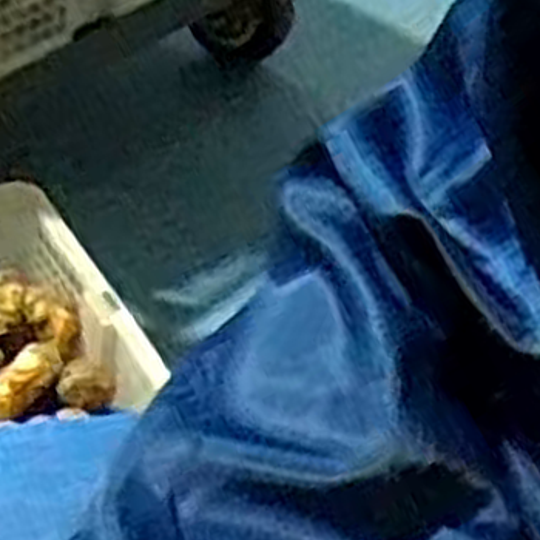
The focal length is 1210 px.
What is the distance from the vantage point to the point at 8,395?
2.807 feet

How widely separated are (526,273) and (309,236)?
0.071 metres

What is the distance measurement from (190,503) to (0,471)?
0.087m

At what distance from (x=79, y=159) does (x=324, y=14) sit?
0.341 m

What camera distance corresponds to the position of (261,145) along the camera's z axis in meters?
1.323

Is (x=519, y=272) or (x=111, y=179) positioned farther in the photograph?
(x=111, y=179)

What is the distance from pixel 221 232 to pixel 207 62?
0.215 metres

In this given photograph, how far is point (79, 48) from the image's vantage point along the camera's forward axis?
1.029 meters

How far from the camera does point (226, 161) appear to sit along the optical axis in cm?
129.1

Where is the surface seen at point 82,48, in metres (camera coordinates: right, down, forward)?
(-0.160, -0.189, 1.030)

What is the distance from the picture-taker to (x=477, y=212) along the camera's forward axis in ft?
1.209

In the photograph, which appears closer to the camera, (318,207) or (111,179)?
(318,207)

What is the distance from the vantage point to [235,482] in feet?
1.101

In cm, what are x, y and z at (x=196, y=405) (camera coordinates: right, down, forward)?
(-2.2, 4.0, 36.0)

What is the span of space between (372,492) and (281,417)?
3.5 cm

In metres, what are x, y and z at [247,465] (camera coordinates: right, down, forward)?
(-0.006, 0.055, 0.341)

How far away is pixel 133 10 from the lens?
105.0cm

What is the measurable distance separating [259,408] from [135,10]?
75.1 cm

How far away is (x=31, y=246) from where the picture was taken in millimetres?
983

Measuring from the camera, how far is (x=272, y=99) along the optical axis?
131.8cm
